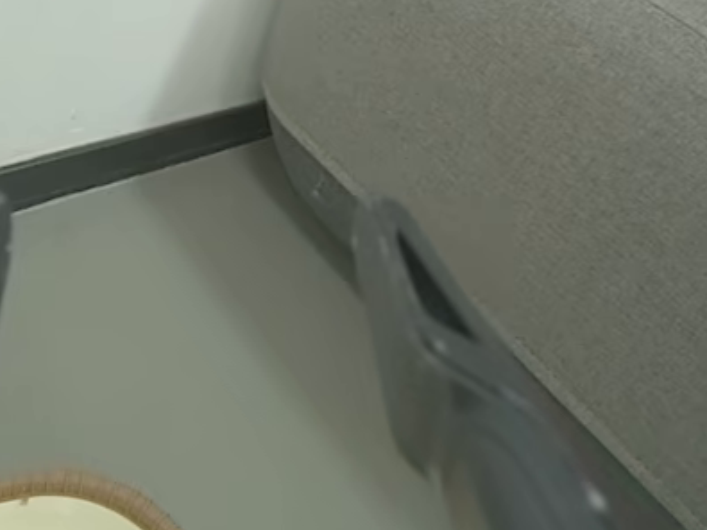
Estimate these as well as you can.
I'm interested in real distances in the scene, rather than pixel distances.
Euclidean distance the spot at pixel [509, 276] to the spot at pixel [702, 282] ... 11.0 cm
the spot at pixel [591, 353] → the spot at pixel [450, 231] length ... 10.9 cm
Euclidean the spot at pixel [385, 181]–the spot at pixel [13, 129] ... 26.8 cm
